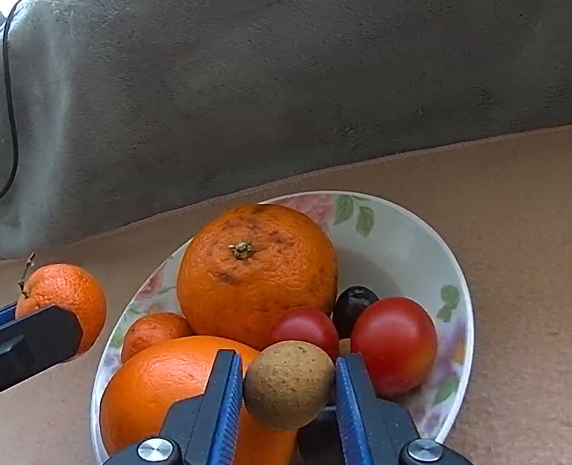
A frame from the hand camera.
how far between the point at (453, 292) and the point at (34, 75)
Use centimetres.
27.5

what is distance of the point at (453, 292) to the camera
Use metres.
0.159

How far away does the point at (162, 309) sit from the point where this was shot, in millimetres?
237

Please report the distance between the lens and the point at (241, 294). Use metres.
0.172

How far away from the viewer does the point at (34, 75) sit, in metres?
0.248

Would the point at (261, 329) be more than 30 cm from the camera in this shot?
No

